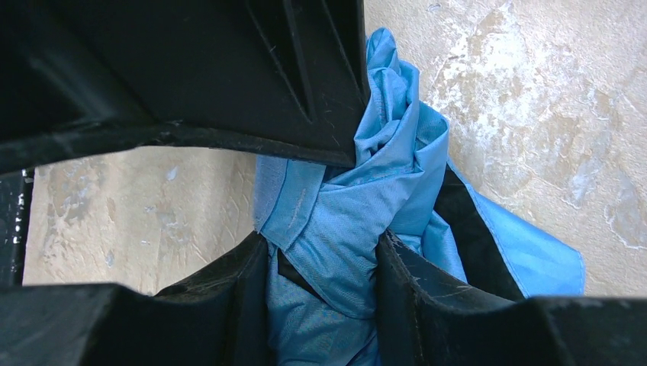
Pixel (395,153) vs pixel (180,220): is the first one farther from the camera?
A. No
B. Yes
A
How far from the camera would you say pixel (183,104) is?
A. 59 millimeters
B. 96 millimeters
A
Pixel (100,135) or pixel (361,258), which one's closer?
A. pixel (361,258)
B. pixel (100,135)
B
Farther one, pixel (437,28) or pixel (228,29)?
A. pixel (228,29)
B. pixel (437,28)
B
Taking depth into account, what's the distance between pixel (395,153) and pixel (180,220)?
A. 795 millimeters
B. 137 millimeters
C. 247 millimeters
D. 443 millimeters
B
